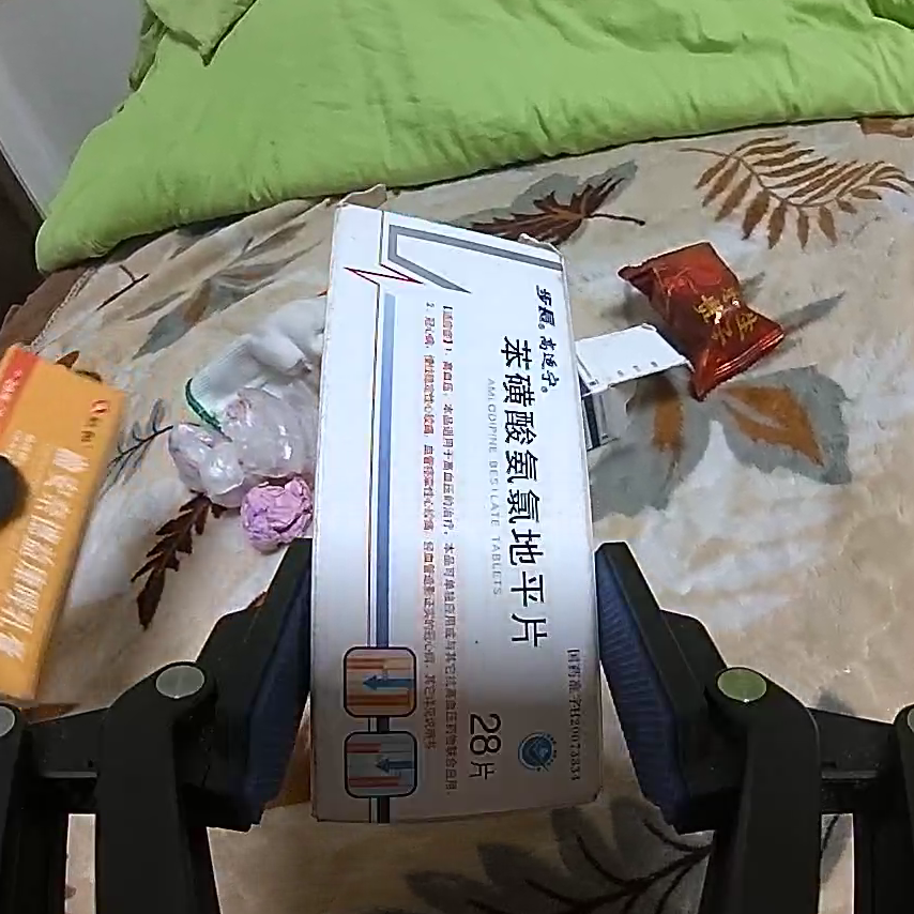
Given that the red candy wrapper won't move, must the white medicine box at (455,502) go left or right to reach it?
right
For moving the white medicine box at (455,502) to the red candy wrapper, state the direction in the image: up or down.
up
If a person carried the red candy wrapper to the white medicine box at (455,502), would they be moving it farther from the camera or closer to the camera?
closer
